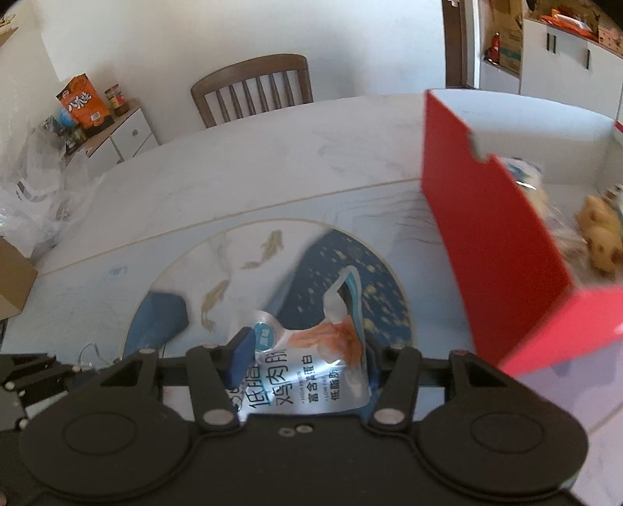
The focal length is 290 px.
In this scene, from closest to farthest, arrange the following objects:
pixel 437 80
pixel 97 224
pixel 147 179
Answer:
pixel 97 224
pixel 147 179
pixel 437 80

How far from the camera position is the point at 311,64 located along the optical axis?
0.940 meters

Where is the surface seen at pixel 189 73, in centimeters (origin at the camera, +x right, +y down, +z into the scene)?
(-47.0, -76.9, 90.2)

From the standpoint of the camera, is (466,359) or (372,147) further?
(372,147)

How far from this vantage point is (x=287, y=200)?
1.017ft

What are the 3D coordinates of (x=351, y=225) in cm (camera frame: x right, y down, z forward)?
(4.2, -3.8, 26.9)

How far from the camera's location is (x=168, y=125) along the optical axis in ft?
3.502

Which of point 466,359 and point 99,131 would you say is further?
point 99,131

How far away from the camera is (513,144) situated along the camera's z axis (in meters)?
0.224

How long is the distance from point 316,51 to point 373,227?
101.9 cm

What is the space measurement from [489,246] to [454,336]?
0.234 feet

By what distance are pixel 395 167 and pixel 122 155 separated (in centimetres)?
96.6

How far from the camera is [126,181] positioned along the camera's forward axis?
45.0 centimetres

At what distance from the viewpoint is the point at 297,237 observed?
271 mm

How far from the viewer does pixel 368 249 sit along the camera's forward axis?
9.67 inches

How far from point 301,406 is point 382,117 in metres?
0.431

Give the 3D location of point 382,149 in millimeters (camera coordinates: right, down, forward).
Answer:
(99, -151, 346)

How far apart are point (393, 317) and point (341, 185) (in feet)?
0.547

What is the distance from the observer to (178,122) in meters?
1.062

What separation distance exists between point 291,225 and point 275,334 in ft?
0.537

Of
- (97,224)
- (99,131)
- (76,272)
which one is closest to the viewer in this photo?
(76,272)

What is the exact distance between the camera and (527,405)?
0.163 feet

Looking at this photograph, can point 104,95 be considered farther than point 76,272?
Yes
